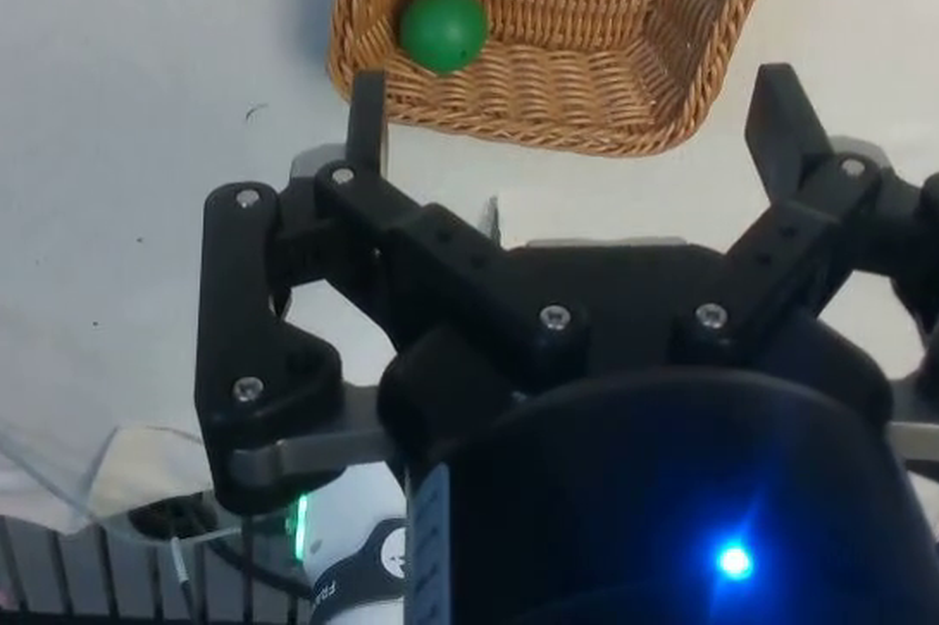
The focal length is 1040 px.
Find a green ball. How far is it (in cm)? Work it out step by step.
Pixel: (443, 23)
Opposite edges: (400, 30), (486, 30)
Size in pixels = 486 - 400 = 86 px
Actual size ≈ 4.3 cm
Distance = focal length · actual size / size in pixels = 1040 · 4.3 / 86 = 52.0 cm
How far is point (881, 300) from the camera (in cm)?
70.3
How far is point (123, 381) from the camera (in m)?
0.752
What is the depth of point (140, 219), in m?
0.657
